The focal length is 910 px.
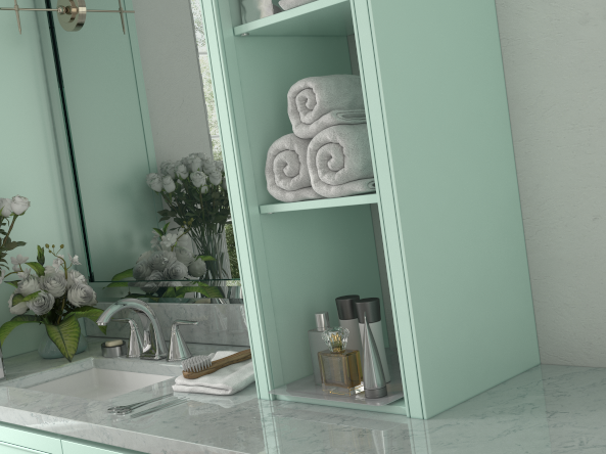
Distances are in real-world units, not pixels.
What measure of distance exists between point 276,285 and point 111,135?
1.28m

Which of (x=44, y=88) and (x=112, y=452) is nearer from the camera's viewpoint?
(x=112, y=452)

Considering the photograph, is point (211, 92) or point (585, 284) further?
point (211, 92)

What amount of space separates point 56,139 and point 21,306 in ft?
2.26

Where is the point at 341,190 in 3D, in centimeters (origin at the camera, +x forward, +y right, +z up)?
(192, 8, 8)

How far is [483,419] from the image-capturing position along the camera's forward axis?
1746 mm

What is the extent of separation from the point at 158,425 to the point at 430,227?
0.76 meters

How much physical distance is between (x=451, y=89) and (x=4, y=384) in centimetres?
171

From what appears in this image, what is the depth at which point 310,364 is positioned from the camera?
2.20m

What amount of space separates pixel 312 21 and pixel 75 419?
110cm

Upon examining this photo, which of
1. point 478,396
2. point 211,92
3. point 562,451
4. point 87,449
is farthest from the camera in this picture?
point 211,92

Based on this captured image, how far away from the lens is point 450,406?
1851 millimetres

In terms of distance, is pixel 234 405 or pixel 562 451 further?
pixel 234 405

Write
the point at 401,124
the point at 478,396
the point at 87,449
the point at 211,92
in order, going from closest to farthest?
1. the point at 401,124
2. the point at 478,396
3. the point at 87,449
4. the point at 211,92

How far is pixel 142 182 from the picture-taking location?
3085 millimetres

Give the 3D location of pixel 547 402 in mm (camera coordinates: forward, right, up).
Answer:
(1800, 484, -347)

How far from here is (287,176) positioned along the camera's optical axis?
2040 mm

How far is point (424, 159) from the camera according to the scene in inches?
72.1

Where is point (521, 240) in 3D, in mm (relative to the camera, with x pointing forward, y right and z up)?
(2073, 499, -31)

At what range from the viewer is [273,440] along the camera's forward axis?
5.92 feet

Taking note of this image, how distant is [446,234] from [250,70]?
2.02 feet

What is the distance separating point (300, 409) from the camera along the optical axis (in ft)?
6.56

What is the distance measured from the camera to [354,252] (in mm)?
2339
